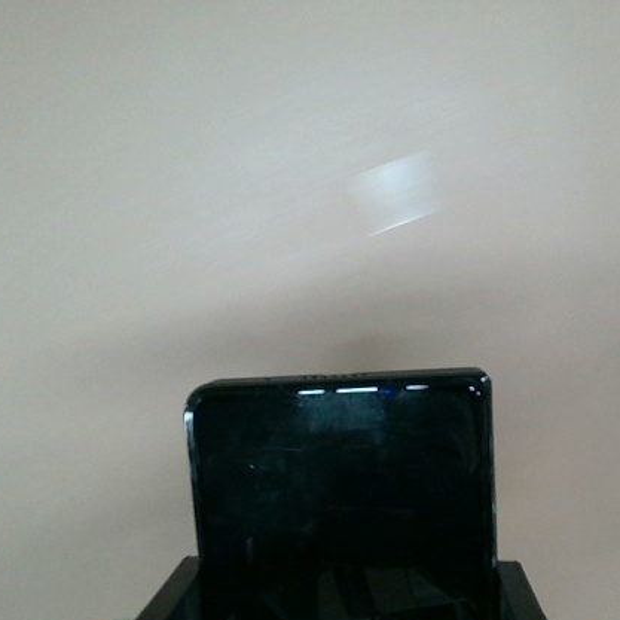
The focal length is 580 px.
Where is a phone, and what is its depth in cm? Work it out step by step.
Location: (345, 498)
Edge pixels: (199, 551), (496, 539)
Size in pixels = √((496 - 199)² + (551 - 539)²) = 297 px
Real size ≈ 7.0 cm
Depth = focal length × real size / size in pixels = 580 × 7.0 / 297 = 13.7 cm
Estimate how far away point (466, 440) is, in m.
0.13
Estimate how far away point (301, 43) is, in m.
0.27
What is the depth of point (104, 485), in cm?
30.8
